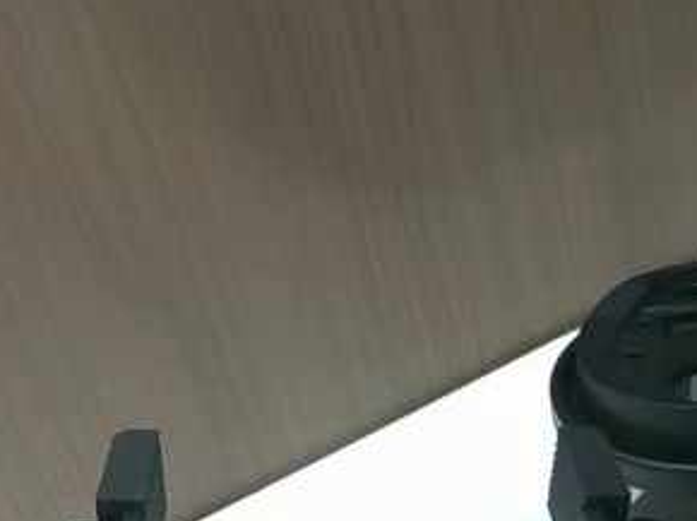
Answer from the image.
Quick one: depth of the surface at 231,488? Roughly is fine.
42 centimetres or so.
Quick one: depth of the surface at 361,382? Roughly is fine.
44 centimetres or so.
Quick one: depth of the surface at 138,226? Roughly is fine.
37 centimetres or so.
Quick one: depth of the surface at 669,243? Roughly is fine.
50 centimetres or so.
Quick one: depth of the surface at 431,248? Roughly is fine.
44 centimetres or so.
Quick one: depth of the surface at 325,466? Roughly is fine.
43 centimetres or so.
